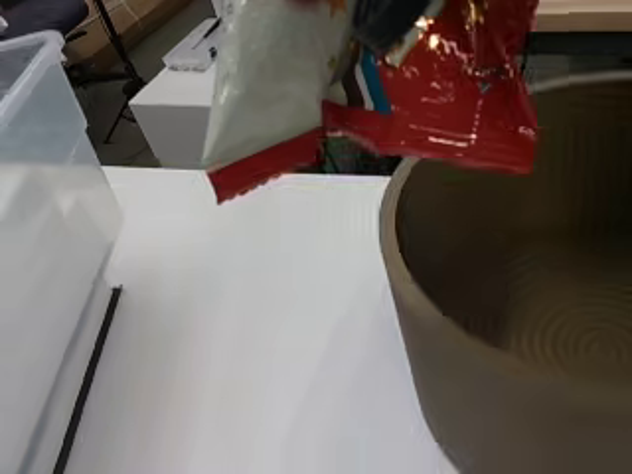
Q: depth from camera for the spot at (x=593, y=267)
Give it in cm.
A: 32.4 centimeters
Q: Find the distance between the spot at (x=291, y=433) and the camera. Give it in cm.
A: 40.4 centimeters
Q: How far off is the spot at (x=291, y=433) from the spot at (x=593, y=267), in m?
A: 0.217 meters
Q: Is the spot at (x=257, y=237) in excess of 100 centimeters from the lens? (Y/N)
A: N
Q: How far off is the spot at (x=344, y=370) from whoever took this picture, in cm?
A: 43.1 centimeters
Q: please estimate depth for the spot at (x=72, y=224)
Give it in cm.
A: 44.9 centimeters
